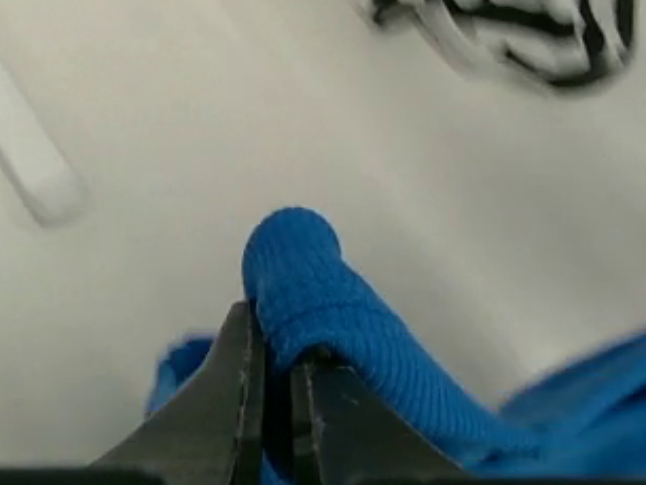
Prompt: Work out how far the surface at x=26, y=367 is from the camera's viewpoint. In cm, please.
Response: 45.8

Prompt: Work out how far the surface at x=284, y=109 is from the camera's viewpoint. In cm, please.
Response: 55.2

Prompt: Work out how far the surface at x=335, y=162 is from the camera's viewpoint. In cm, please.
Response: 54.5

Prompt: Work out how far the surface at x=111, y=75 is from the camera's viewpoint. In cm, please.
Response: 53.6

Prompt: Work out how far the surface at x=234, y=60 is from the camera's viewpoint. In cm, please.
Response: 55.8

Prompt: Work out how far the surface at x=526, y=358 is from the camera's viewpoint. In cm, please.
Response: 52.1

